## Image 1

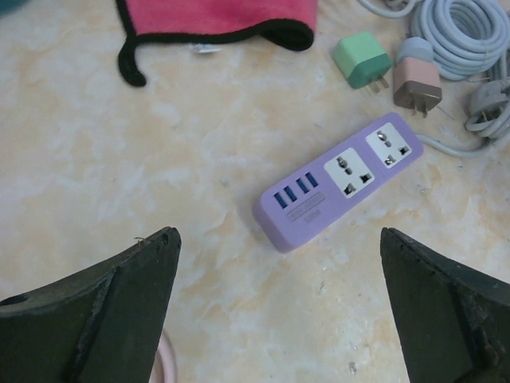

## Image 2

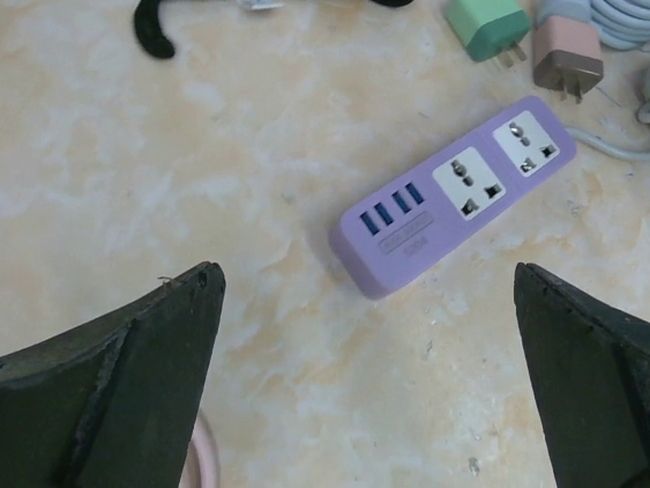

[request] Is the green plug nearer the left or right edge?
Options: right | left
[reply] right
